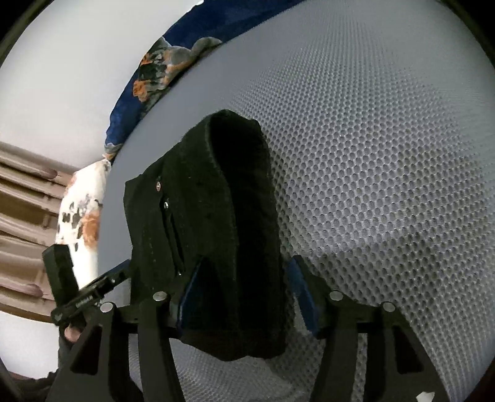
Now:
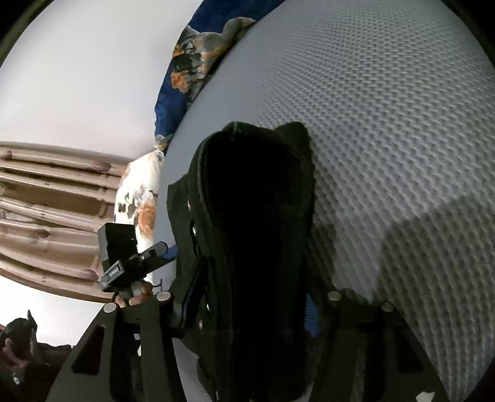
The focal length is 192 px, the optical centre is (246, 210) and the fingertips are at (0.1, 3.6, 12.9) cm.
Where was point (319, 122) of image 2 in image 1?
[269, 122]
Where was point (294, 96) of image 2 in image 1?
[249, 104]
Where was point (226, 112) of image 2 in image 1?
[181, 121]
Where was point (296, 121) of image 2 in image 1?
[254, 119]
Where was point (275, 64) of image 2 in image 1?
[234, 80]
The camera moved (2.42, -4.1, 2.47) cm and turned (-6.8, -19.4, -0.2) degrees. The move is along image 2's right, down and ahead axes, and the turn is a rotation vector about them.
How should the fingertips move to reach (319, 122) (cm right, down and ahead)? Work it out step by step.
Same point in image 1: (269, 122)
Lens distortion: large, but it mostly cancels out here
With the camera's turn undone = (269, 122) rotated by (6.8, 19.4, 0.2) degrees = (346, 81)
Parallax in y = 81 - 122 = -41 px
Pixels from centre = 81 - 210 = -129 px
Depth = (focal length × move down - pixels from centre × move ahead) / parallax = (192 × (-4.1) - (-129) × 2.47) / (-41) = (-787.2 - (-318.63)) / (-41) = -468.57 / (-41) = 11.4 cm
Right of the camera ≈ 5.0 cm
Down from the camera ≈ -5.9 cm
Offset = (right, down, depth) - fingertips = (5.0, -5.9, 11.4) - (0.1, 3.6, 12.9) = (4.9, -9.5, -1.5) cm
Between the fingers? no
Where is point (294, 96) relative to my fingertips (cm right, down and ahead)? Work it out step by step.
Same point in image 1: (249, 104)
Lens distortion: large, but it mostly cancels out here
With the camera's turn undone = (249, 104) rotated by (6.8, 19.4, 0.2) degrees = (321, 63)
Parallax in y = 63 - 96 = -33 px
Pixels from centre = 63 - 210 = -147 px
Depth = (focal length × move down - pixels from centre × move ahead) / parallax = (192 × (-4.1) - (-147) × 2.47) / (-33) = (-787.2 - (-363.09)) / (-33) = -424.11 / (-33) = 12.9 cm
Right of the camera ≈ 3.7 cm
Down from the camera ≈ -9.0 cm
Offset = (right, down, depth) - fingertips = (3.7, -9.0, 12.9) - (0.1, 3.6, 12.9) = (3.6, -12.6, 0.0) cm
Between the fingers? no
